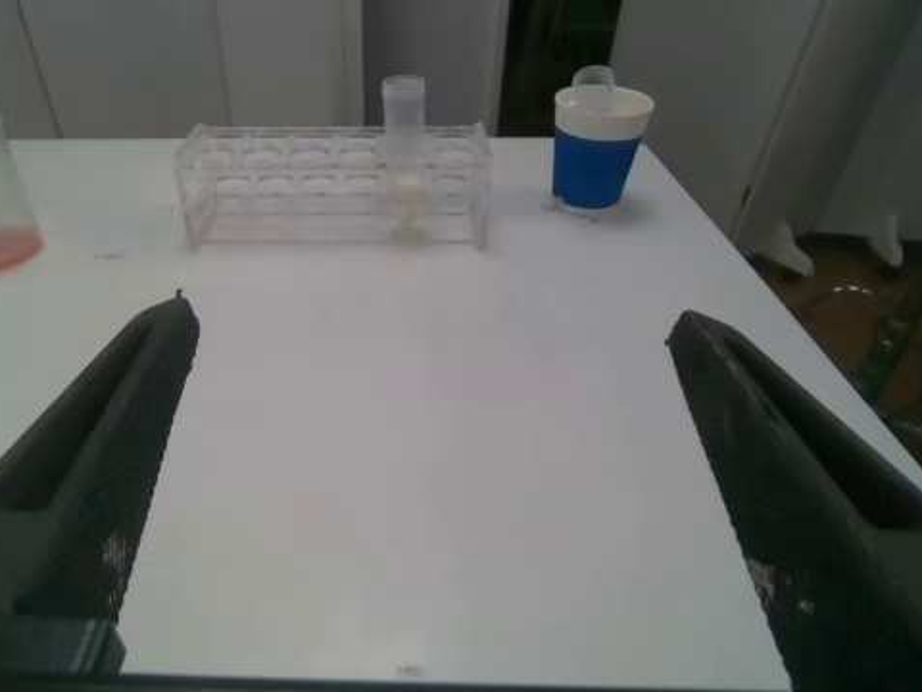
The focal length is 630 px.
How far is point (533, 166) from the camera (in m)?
0.619
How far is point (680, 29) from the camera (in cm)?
138.2
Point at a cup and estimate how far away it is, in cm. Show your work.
Pixel: (602, 108)
Edge pixels: (556, 127), (634, 155)
Size in pixels = sqrt((634 - 556)^2 + (155 - 127)^2) = 83 px
True size ≈ 6.7 cm
Distance = focal length * true size / size in pixels = 630 * 6.7 / 83 = 50.9 cm
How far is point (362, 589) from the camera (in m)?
0.271
